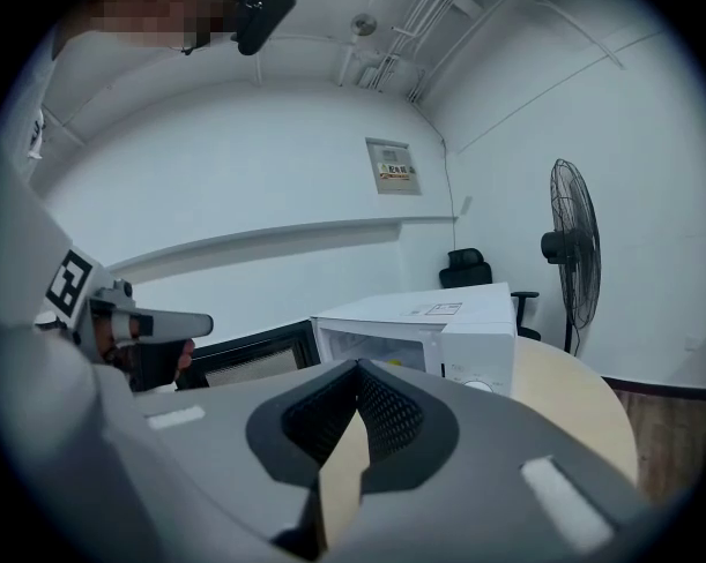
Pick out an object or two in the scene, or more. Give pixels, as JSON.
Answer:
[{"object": "pedestal fan", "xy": [572, 247]}]

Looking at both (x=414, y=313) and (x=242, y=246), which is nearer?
(x=414, y=313)

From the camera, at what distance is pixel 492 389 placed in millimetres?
145

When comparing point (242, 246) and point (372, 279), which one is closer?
point (242, 246)

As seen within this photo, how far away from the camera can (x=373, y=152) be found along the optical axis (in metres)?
1.280

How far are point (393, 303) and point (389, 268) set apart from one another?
1.039 meters

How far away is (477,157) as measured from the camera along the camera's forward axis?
1.147 meters

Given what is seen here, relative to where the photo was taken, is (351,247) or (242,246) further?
(351,247)

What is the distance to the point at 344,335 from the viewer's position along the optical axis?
20.82 inches

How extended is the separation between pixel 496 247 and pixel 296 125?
192.0 cm

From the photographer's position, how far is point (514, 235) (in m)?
1.045

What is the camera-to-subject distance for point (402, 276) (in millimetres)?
1431

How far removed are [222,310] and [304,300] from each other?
57.1 centimetres

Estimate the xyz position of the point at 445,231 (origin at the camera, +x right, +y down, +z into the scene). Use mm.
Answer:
(849, -463, 1452)

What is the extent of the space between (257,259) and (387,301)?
39.84 inches

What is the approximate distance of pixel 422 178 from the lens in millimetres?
1370

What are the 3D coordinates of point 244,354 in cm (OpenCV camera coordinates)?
(-24.5, 16.5, 34.4)

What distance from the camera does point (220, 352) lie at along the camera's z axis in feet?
1.026
